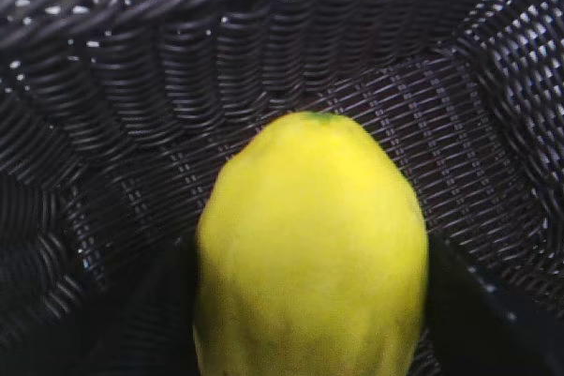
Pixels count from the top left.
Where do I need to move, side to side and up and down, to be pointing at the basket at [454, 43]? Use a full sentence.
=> The sideways and vertical offset from the gripper's axis to the basket is 8.2 centimetres right and 3.7 centimetres up.
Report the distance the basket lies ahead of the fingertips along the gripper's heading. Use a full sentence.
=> In the gripper's forward direction, the gap from the tips to the basket measures 16.0 centimetres.
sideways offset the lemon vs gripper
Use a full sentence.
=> The side offset from the fingertips to the lemon works out to 0.7 centimetres right.
